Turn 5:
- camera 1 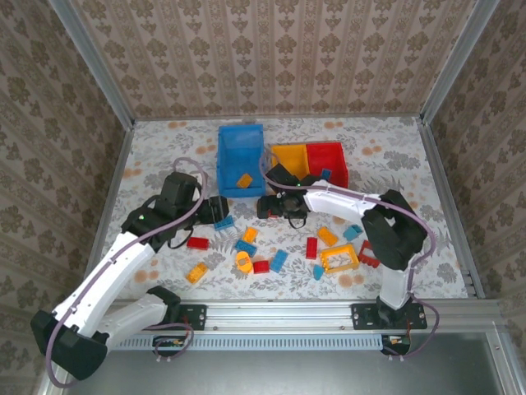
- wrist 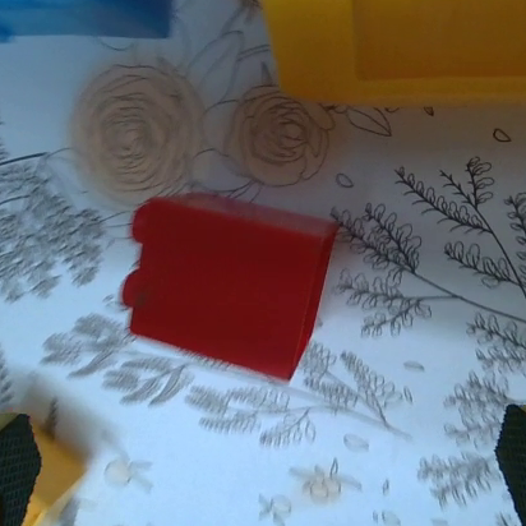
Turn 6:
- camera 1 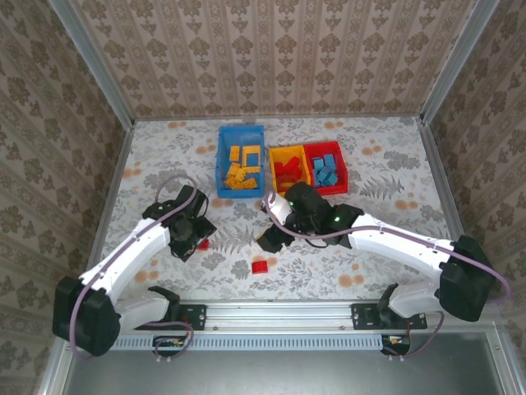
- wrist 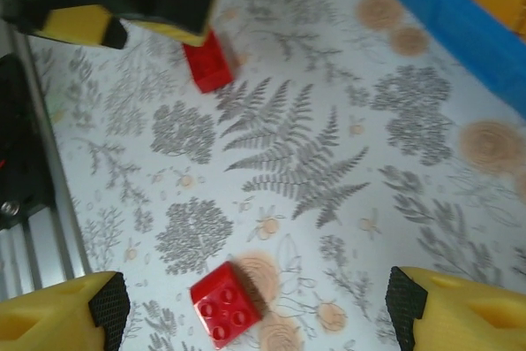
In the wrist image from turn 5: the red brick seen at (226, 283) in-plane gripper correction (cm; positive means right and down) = -0.8, -2.0
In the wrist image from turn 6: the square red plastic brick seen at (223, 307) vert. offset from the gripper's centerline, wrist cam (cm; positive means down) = +11.6
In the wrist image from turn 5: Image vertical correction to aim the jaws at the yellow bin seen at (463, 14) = up
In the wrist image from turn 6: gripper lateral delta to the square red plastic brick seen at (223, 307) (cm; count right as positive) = -2.0
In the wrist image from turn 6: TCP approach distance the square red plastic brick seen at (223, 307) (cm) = 9.4
